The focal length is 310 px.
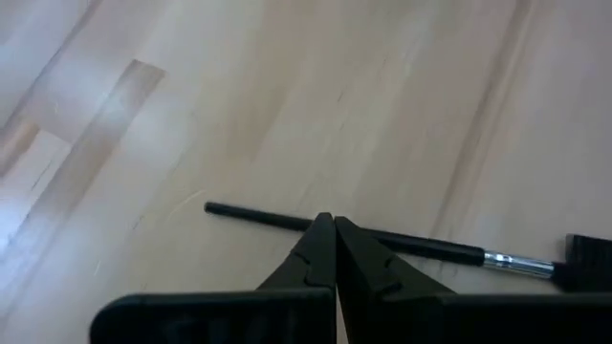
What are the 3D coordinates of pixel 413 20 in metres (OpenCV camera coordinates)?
(0.052, -0.077, 0.154)

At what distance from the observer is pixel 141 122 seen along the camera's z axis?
0.527 ft

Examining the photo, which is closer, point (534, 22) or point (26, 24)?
point (534, 22)

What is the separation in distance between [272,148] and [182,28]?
3.79 inches

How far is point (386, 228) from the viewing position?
0.126m

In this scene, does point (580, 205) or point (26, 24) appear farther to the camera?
point (26, 24)

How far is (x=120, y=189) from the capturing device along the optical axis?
0.151m

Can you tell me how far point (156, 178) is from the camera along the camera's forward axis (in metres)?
0.149

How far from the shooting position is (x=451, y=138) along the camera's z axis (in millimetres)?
133

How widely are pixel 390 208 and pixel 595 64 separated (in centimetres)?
10.9

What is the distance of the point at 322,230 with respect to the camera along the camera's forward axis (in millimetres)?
91

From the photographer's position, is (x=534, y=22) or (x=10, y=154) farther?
(x=10, y=154)

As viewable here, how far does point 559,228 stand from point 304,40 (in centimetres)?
14.0

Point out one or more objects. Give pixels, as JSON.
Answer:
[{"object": "metal band", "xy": [516, 263]}]

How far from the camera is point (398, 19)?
0.509 feet

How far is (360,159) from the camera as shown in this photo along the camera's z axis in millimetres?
137

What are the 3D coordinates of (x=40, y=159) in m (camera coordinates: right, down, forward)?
(-0.143, -0.009, 0.164)

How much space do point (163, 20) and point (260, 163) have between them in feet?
0.371
